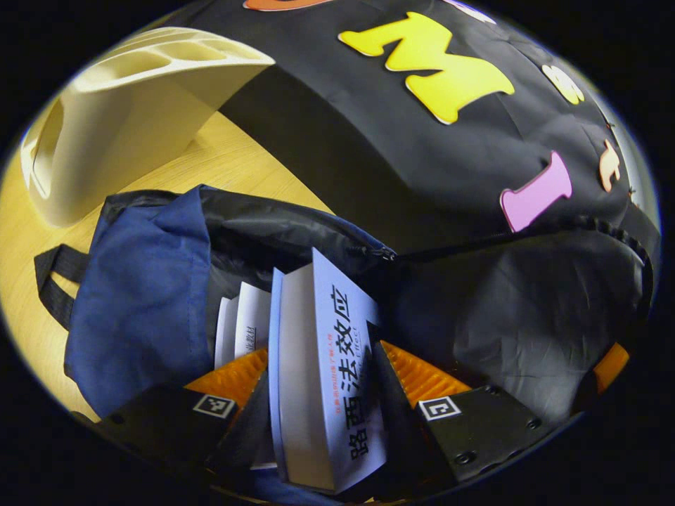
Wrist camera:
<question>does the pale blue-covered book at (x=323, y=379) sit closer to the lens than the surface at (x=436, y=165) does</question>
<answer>Yes</answer>
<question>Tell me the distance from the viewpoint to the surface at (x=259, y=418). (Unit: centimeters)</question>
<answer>6.1 cm</answer>
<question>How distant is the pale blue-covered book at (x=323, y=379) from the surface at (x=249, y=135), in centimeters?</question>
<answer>50.3 cm</answer>
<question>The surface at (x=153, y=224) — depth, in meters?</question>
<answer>0.116 m</answer>
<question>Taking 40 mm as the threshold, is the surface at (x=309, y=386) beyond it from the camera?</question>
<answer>Yes</answer>
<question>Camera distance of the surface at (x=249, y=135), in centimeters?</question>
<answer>39.2 cm</answer>
